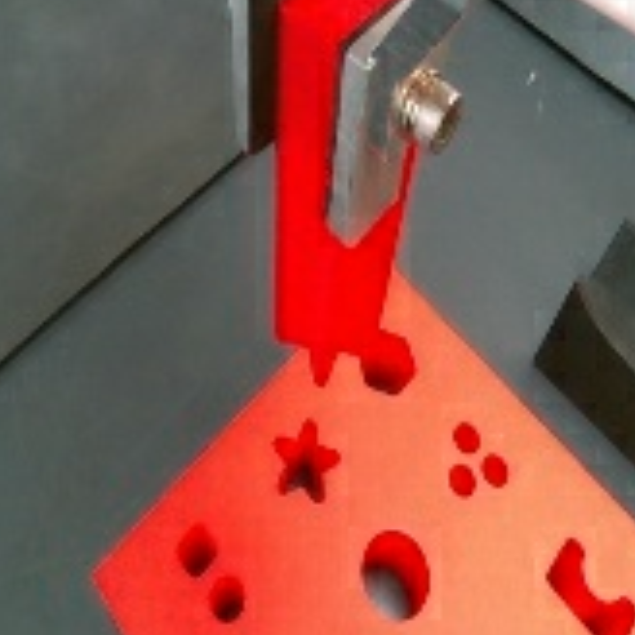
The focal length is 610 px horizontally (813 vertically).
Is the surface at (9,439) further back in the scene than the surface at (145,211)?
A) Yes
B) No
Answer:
B
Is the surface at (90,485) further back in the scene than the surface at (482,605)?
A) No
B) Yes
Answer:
B
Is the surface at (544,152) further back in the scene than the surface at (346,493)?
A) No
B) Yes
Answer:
B
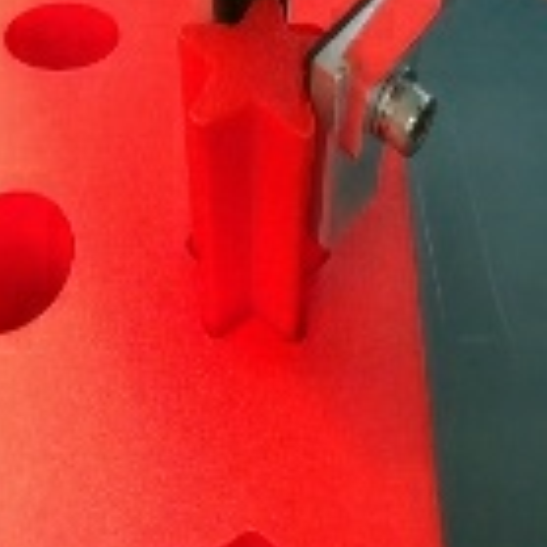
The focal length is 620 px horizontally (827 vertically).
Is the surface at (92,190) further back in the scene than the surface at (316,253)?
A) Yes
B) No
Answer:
A
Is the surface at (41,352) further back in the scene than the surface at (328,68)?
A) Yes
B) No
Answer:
A
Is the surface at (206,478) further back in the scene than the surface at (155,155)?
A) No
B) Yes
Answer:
A
